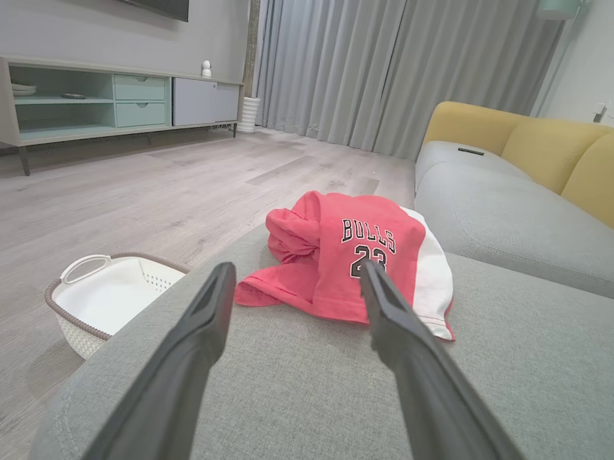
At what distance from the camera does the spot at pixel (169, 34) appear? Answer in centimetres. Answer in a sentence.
Seen from the camera, the spot at pixel (169, 34) lies at a depth of 240.3 centimetres.
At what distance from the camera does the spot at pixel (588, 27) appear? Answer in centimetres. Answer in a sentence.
Seen from the camera, the spot at pixel (588, 27) lies at a depth of 247.7 centimetres.
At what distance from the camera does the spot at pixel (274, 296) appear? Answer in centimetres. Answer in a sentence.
Seen from the camera, the spot at pixel (274, 296) lies at a depth of 30.8 centimetres.
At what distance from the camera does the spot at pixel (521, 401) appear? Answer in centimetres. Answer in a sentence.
Seen from the camera, the spot at pixel (521, 401) lies at a depth of 25.2 centimetres.
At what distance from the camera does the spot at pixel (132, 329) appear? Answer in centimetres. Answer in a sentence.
Seen from the camera, the spot at pixel (132, 329) lies at a depth of 28.3 centimetres.
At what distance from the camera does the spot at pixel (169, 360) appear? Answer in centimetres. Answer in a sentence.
Seen from the camera, the spot at pixel (169, 360) lies at a depth of 6.8 centimetres.
